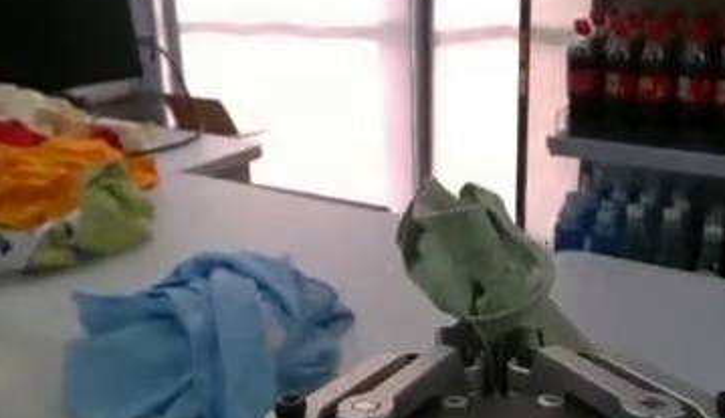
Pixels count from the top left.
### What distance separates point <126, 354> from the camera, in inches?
Approx. 17.6 in

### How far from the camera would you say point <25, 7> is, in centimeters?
Approx. 115.4 cm

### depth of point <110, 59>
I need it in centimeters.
Approx. 127.7 cm

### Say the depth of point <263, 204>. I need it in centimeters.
Approx. 83.4 cm

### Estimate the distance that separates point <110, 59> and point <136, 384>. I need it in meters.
Approx. 0.978 m

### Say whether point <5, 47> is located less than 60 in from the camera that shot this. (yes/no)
Yes

